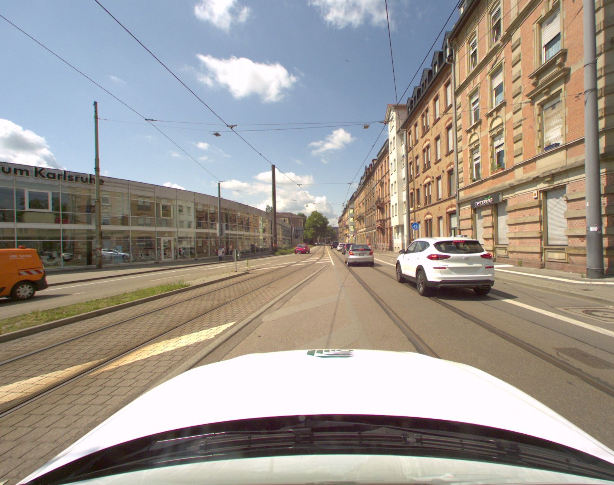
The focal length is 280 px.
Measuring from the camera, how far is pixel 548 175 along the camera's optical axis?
1106 cm

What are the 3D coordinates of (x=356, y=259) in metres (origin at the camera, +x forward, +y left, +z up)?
(17.30, -3.12, -1.04)

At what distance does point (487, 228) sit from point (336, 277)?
10114 millimetres

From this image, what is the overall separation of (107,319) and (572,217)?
1507cm

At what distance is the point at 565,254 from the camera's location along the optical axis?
10633mm

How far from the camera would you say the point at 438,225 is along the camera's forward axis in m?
23.3

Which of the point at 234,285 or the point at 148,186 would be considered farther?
the point at 148,186

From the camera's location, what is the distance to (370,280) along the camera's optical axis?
446 inches

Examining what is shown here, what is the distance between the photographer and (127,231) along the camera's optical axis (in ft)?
84.2

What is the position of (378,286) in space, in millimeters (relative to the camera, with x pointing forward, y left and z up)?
(9700, -2500, -1505)

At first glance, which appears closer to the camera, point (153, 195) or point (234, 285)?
point (234, 285)

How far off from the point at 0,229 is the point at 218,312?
71.9 ft

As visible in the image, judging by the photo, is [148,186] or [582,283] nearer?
[582,283]

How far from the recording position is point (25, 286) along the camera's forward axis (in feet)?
34.3

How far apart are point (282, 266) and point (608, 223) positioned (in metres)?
16.2

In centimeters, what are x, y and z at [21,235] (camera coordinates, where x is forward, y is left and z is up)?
(2121, 1971, 50)

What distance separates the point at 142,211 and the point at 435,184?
2949 centimetres

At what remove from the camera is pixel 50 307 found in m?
8.63

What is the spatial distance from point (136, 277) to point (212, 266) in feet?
23.5

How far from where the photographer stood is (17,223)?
20085 millimetres

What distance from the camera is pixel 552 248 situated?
1124cm

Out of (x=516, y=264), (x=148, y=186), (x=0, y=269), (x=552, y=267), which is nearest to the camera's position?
(x=0, y=269)

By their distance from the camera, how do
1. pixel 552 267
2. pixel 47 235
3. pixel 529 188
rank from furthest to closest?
1. pixel 47 235
2. pixel 529 188
3. pixel 552 267
